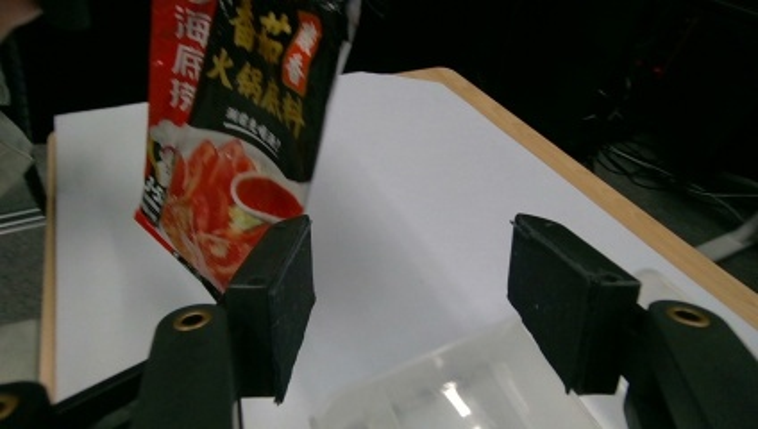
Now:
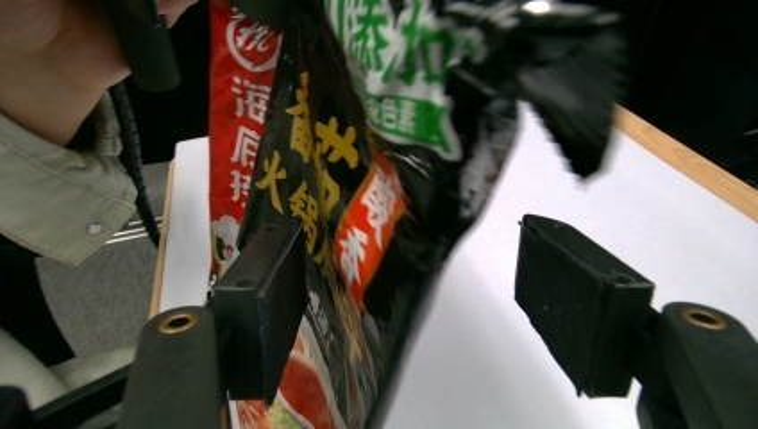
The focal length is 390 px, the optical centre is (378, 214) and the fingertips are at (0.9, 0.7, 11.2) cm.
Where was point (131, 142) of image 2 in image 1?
[19, 101]
